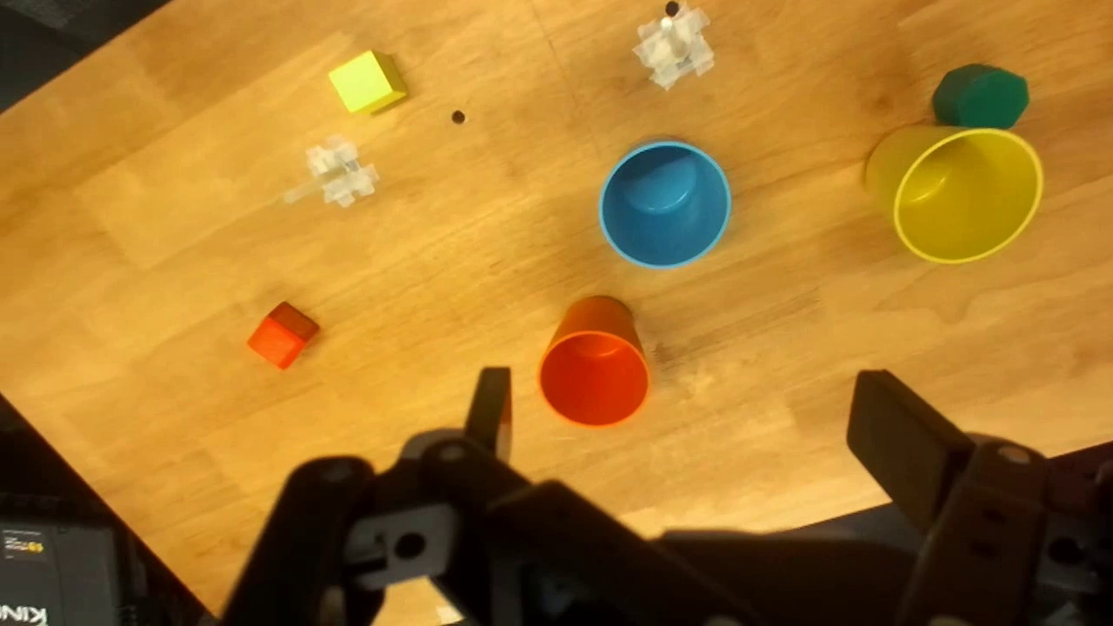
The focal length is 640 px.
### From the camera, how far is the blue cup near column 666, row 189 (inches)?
17.9 in.

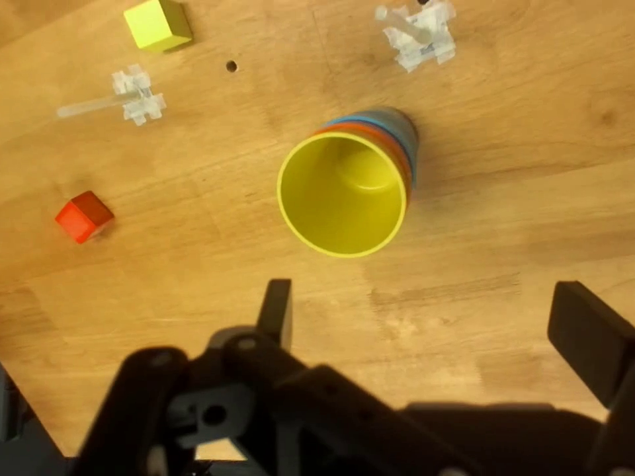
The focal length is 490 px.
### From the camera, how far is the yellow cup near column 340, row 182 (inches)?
14.3 in.

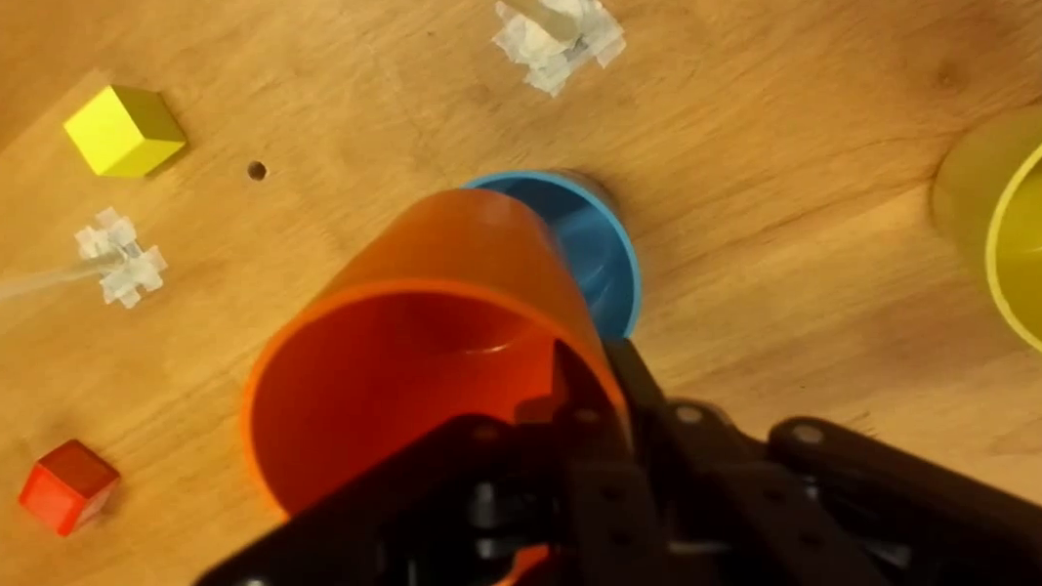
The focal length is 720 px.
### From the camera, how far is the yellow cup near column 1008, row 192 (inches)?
7.5 in.

